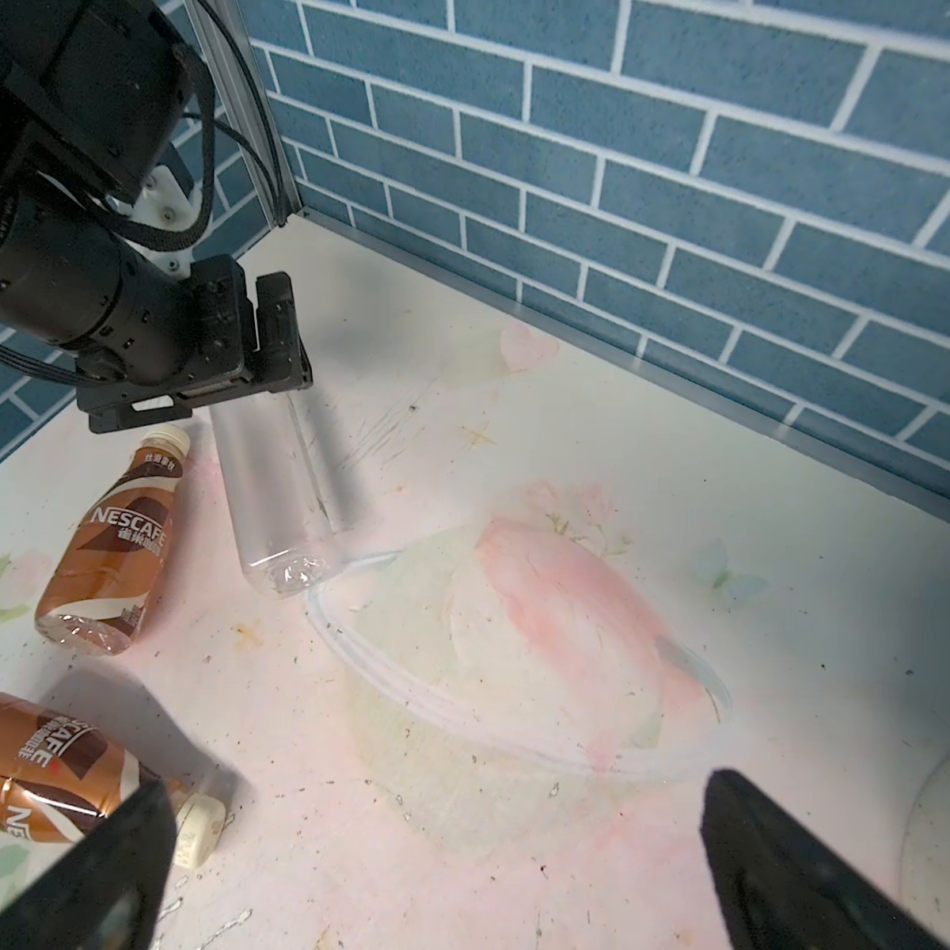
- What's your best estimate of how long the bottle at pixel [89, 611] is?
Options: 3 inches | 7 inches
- 7 inches
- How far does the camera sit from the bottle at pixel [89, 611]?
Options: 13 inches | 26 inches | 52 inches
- 13 inches
